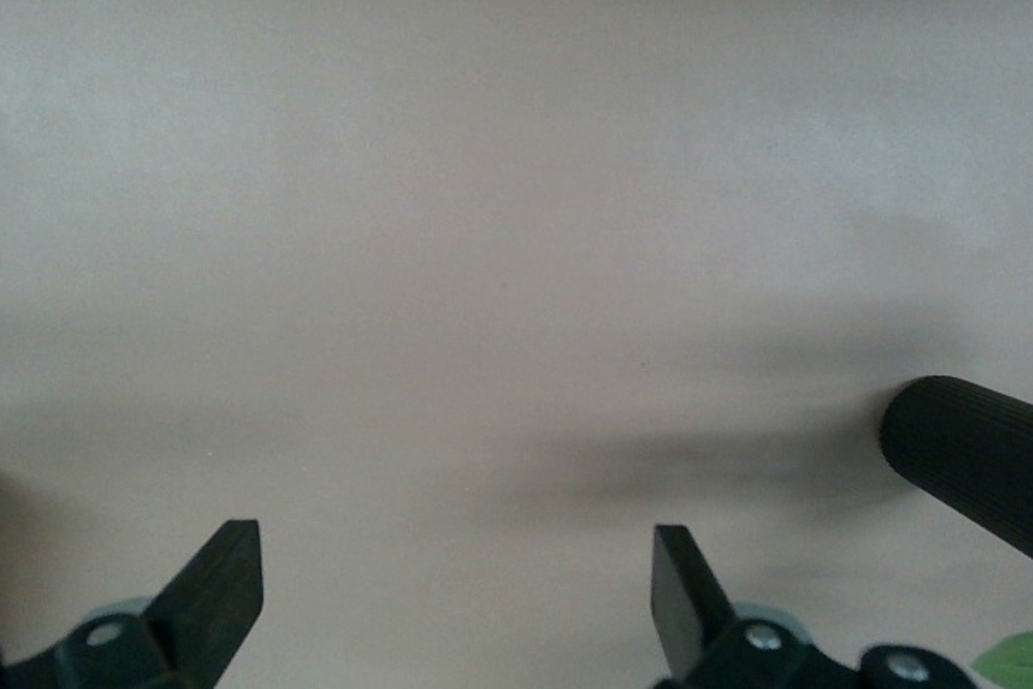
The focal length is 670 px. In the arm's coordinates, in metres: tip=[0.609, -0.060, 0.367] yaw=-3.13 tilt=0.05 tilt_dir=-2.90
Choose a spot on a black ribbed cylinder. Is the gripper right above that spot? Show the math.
Black ribbed cylinder: pixel (975, 446)
Where the gripper would land: (468, 321)
Gap right in the picture: about 0.349 m
Gap up in the picture: about -0.081 m
Picture right, in the arm's axes = (cos(yaw), sin(yaw)) = (cos(-3.13), sin(-3.13)) = (-1.000, -0.012)
Picture up, in the arm's axes = (-sin(yaw), cos(yaw)) = (0.012, -1.000)
Move = gap right * picture right + gap up * picture up = 0.349 * (-1.000, -0.012) + (-0.081) * (0.012, -1.000) = (-0.350, 0.077) m
Target = tip + move = (0.609, -0.060) + (-0.350, 0.077) = (0.259, 0.017) m
Length of the move = sqrt((-0.350)^2 + 0.077^2) = 0.358 m
Lined up (within 0.02 m)? 0.358 >= 0.02, so no
